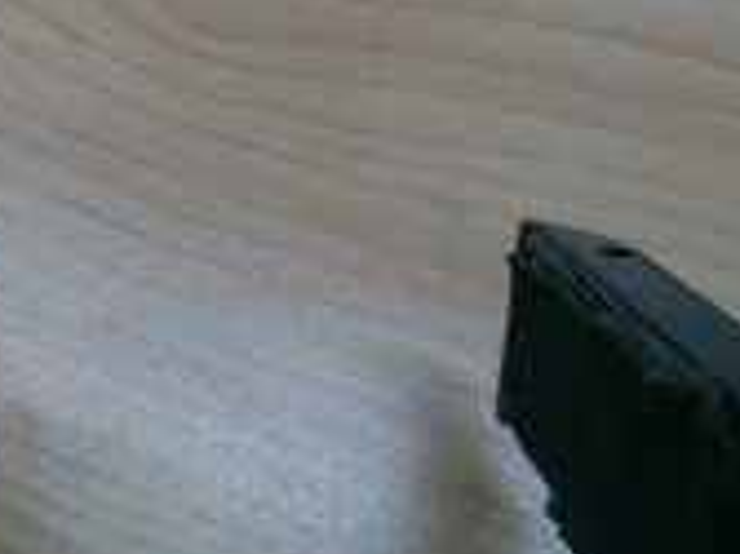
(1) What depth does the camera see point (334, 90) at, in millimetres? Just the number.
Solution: 142
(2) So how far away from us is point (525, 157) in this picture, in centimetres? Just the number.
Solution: 14.2
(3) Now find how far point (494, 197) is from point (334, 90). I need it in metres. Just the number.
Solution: 0.027
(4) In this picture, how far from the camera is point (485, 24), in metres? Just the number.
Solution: 0.152
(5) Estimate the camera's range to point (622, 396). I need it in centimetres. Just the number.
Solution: 8.4
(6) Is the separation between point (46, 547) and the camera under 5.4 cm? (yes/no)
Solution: No.
